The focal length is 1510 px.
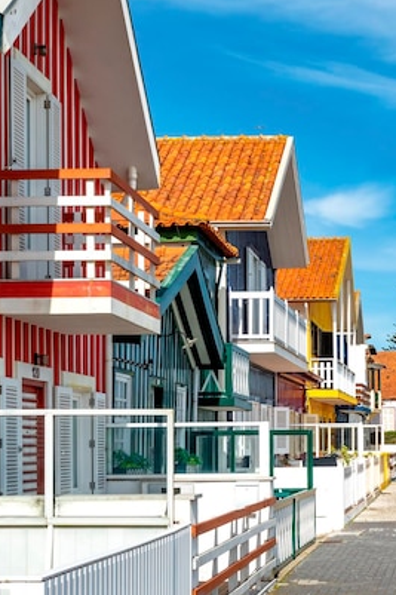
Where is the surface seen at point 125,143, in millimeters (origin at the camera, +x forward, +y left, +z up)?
(18294, 882, 1871)

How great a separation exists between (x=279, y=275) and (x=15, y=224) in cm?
3799

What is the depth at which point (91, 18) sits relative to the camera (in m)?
16.4

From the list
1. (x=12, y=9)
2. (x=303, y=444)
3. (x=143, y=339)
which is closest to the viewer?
(x=12, y=9)

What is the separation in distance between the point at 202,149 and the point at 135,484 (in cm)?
2343

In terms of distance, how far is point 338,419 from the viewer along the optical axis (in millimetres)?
62597

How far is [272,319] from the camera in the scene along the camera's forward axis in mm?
32941

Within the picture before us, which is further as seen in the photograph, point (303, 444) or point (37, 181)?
point (303, 444)

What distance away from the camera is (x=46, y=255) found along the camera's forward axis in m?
13.5

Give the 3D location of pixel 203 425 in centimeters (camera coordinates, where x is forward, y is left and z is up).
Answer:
(1437, -6, -122)

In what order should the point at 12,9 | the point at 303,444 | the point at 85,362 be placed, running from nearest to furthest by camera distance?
the point at 12,9
the point at 85,362
the point at 303,444

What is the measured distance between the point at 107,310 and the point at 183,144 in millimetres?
22266

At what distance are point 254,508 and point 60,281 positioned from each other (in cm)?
326

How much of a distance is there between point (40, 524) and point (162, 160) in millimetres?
24011

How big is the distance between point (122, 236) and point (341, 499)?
14.1 metres

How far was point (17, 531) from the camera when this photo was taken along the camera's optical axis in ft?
37.4

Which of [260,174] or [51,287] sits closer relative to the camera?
[51,287]

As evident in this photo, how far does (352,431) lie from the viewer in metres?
55.6

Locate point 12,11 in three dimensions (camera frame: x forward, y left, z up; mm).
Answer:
(11880, 1461, 2255)

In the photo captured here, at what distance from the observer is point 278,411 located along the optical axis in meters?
39.3

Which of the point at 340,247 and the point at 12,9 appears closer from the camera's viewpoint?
the point at 12,9

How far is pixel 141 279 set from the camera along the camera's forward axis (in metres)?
16.2

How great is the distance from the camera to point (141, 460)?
12578 mm
